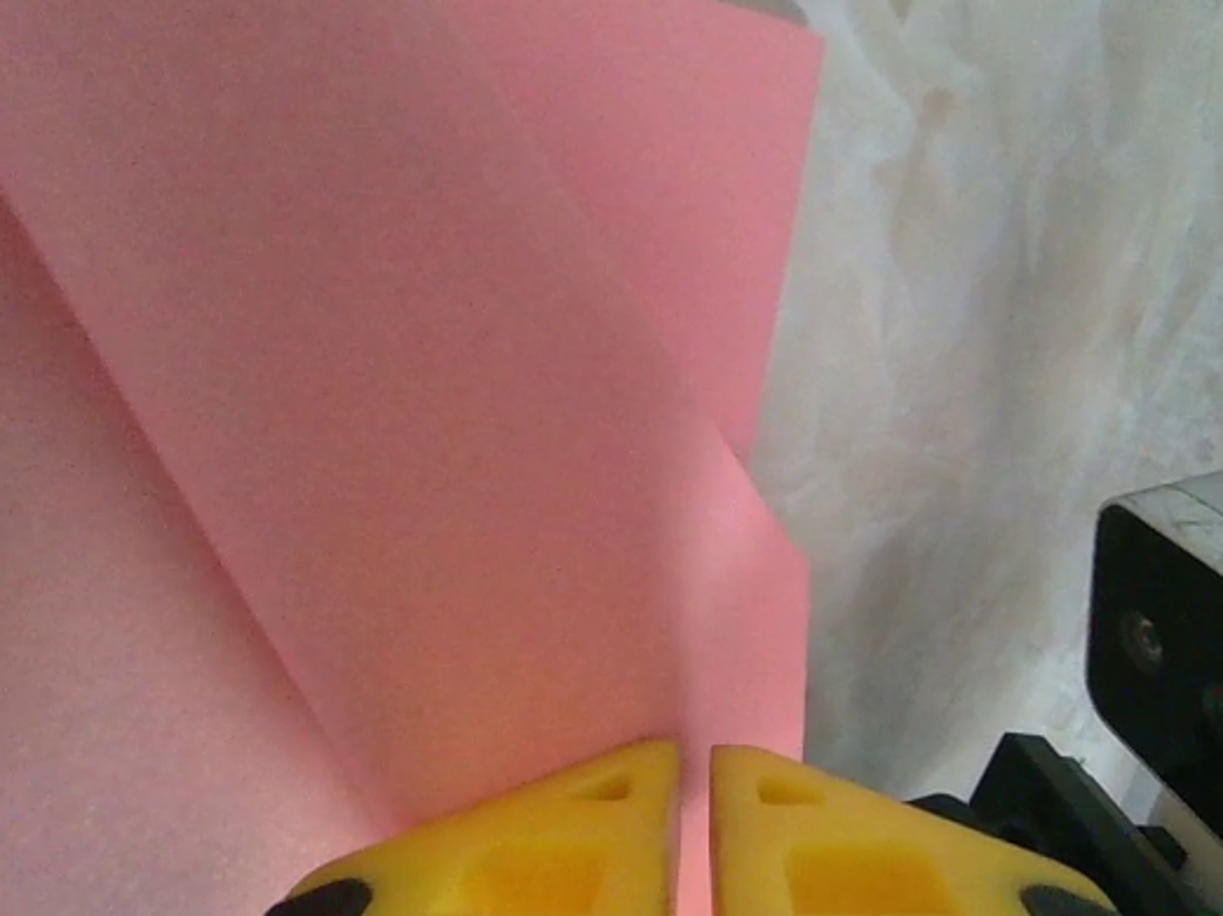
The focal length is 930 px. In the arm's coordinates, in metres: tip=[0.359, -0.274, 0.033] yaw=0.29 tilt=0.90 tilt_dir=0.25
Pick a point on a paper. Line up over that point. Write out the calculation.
Paper: pixel (426, 351)
Spot straight below the gripper: (641, 754)
Gap right in the picture ~ -0.014 m
Gap up in the picture ~ 0.048 m
Picture right, in the arm's axes = (cos(yaw), sin(yaw)) = (cos(0.29), sin(0.29)) = (0.958, 0.286)
Picture up, in the arm's axes = (-sin(yaw), cos(yaw)) = (-0.286, 0.958)
Move = gap right * picture right + gap up * picture up = -0.014 * (0.958, 0.286) + 0.048 * (-0.286, 0.958) = (-0.027, 0.042) m
Target = tip + move = (0.359, -0.274) + (-0.027, 0.042) = (0.332, -0.232) m
Distance to move = sqrt((-0.027)**2 + 0.042**2) = 0.050 m
Lined up to begin with (within 0.02 m)? 0.050 >= 0.02, so no
